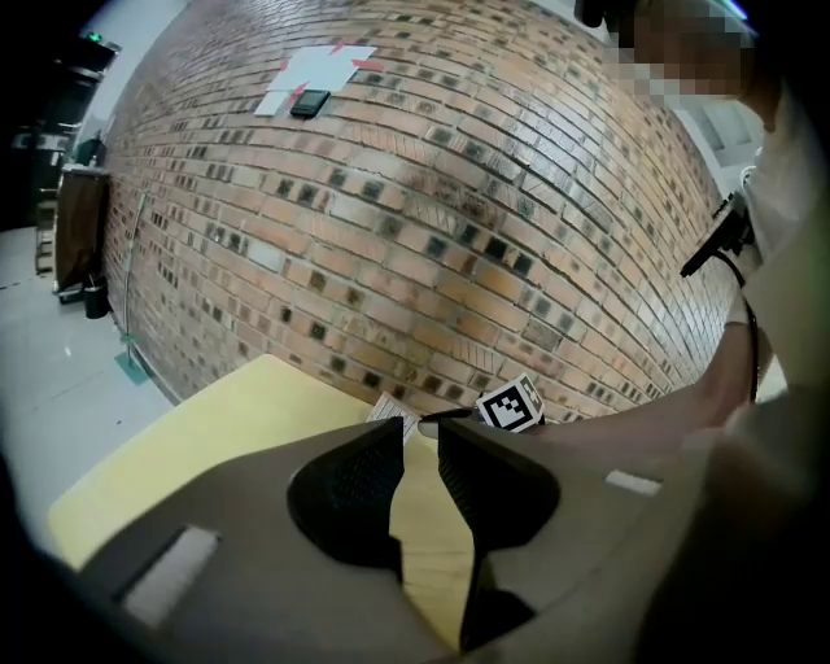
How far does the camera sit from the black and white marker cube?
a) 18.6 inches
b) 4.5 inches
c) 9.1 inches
c
